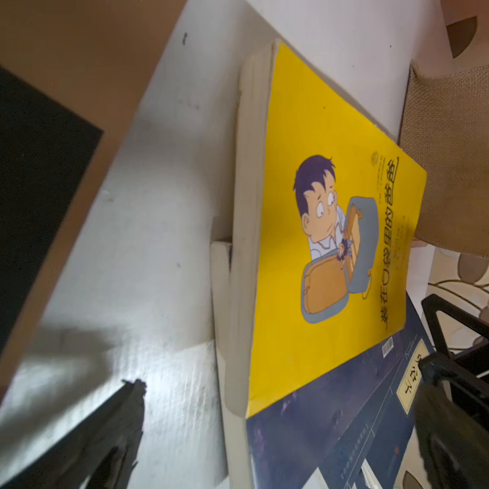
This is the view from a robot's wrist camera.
Question: If we only count the gripper's forward direction, how far is the book at pixel <330, 187> from the fingertips?
Answer: Around 8.5cm

Question: how to center the jaws on the book at pixel <330, 187>? left or right, up or down, how much
Answer: Right 2.8cm, up 4.6cm

Question: After going 30cm forward, am I still short of the yellow label at pixel <406, 391>?
Answer: Nope

Question: How far is the yellow label at pixel <406, 391> displaced sideways from the gripper fingers?
Answer: Right 15.3cm

